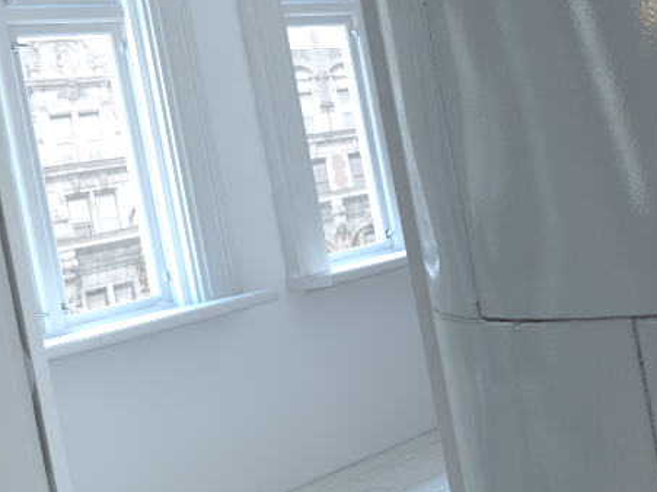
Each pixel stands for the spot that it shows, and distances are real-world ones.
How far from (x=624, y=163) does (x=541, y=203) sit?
0.22ft

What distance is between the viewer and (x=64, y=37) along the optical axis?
14.2ft

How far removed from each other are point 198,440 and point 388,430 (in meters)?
0.97

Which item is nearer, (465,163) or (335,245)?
(465,163)

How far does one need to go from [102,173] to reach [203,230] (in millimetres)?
391

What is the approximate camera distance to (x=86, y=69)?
14.4ft

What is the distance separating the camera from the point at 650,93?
682 mm

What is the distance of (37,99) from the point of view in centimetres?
424

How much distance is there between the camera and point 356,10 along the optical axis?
532 cm

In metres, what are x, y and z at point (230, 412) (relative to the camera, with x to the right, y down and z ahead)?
(-0.34, 0.59, 4.58)

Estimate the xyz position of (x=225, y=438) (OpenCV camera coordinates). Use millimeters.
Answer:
(-358, 672, 4550)

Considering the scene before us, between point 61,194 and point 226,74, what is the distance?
82cm

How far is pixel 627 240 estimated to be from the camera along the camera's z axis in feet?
2.32

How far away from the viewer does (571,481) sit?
2.53 feet

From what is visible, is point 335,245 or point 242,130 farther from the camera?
point 335,245

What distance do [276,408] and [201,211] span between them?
0.79 metres

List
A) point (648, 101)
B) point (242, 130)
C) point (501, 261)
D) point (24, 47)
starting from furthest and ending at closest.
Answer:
point (242, 130) → point (24, 47) → point (501, 261) → point (648, 101)

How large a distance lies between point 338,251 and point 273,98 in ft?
2.38

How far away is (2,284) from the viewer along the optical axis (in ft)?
8.82

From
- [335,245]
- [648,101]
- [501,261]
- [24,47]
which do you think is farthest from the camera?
[335,245]

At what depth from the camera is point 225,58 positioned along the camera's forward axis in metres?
4.74

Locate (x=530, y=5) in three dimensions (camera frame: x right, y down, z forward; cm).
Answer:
(12, -14, 73)
